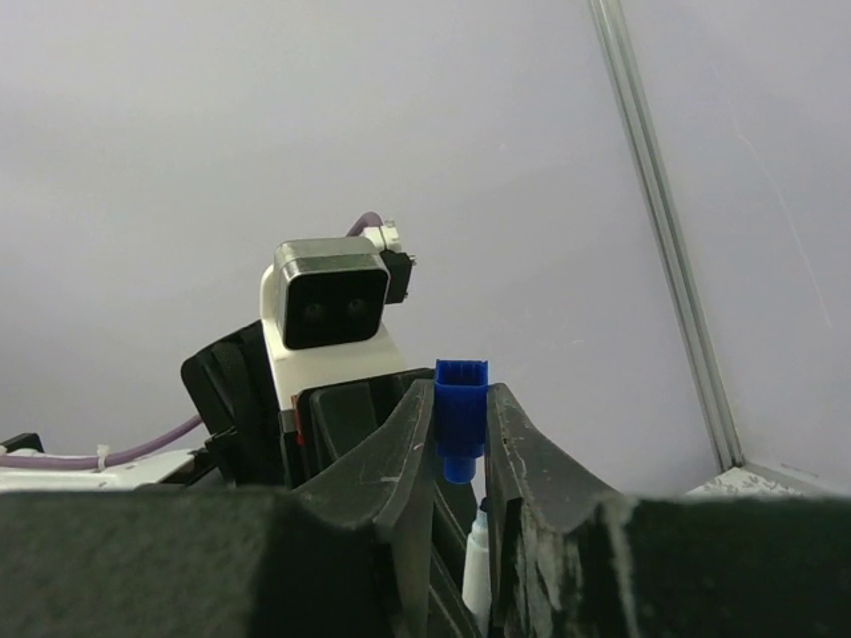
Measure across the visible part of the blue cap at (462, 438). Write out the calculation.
Actual size ≈ 3.2 cm
Endpoints: (462, 360), (462, 483)
Size in the image = 483 − 360 = 123 px
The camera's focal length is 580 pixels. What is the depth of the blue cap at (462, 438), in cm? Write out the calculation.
Distance from the camera = focal length × actual size ÷ size in the image = 580 × 3.2 ÷ 123 = 15.1 cm
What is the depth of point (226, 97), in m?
0.713
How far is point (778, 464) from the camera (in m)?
0.866
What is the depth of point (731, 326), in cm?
85.7
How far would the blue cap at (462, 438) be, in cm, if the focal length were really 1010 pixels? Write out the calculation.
Distance from the camera = focal length × actual size ÷ size in the image = 1010 × 3.2 ÷ 123 = 26.3 cm
